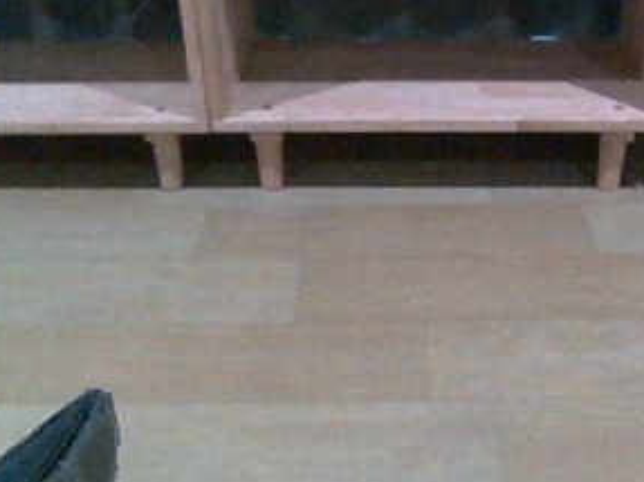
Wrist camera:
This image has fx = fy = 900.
### distance from camera to the surface at (443, 328) (cm)?
94.0

### From the surface at (185, 373), how far is the surface at (622, 220) (cm)?
56.6

### Quick one: depth of the surface at (591, 299) (cm)?
96.6

### Tell me if the surface at (310, 460) is farther away than the surface at (140, 214). True or false?
false

### Can you tell how far the surface at (185, 373) is from the camera (cm)?
91.0

